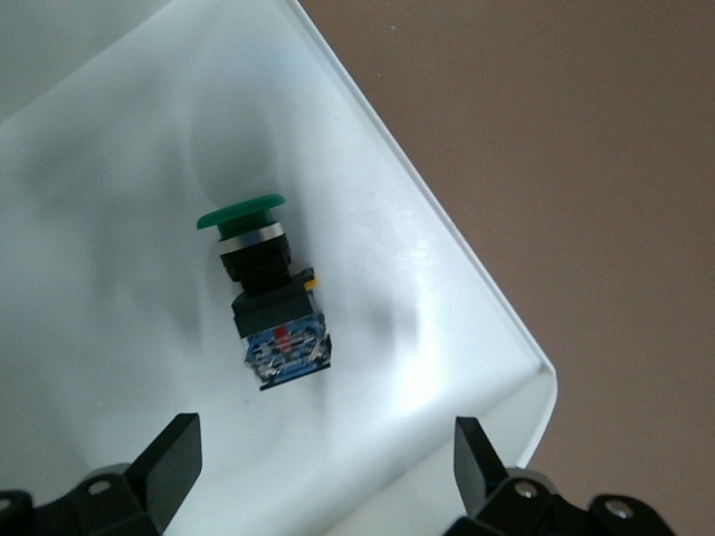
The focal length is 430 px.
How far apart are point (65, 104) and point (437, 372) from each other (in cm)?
22.6

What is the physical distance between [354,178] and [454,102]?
10.9 centimetres

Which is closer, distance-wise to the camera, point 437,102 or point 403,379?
point 403,379

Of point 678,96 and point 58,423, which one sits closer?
point 58,423

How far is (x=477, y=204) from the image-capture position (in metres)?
0.288

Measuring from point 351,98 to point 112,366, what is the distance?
0.179 m

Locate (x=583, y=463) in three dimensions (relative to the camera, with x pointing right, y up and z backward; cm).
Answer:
(16.4, -14.3, -31.4)

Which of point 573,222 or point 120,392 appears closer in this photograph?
point 120,392

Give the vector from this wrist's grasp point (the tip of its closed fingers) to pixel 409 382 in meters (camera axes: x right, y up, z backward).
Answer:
(0.037, 0.001, -0.063)

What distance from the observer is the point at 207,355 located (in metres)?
0.217

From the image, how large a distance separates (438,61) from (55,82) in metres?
0.212

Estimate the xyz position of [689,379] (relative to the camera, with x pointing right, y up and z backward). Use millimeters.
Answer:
(241, -80, -313)

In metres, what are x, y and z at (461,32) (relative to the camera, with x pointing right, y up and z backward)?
(0.065, 0.151, -0.274)

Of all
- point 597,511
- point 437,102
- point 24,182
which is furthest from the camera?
point 437,102

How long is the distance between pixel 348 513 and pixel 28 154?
0.781 ft

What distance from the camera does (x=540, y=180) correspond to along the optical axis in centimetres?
29.0

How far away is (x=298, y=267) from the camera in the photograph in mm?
216

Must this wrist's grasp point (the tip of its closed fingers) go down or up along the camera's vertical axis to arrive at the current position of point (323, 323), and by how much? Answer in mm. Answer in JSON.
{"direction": "up", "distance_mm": 36}

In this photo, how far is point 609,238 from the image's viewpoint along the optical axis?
297 mm

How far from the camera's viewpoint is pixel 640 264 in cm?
30.1

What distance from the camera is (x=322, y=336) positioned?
185mm

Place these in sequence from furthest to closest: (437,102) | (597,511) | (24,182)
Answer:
(437,102), (24,182), (597,511)

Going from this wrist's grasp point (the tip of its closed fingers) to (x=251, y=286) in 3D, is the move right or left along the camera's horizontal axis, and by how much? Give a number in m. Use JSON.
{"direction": "left", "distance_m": 0.035}

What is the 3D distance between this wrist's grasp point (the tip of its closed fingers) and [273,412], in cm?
7.0

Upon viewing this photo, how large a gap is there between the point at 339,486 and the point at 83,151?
21.3 centimetres

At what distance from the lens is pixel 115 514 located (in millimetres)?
97

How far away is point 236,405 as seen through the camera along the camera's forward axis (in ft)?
0.724
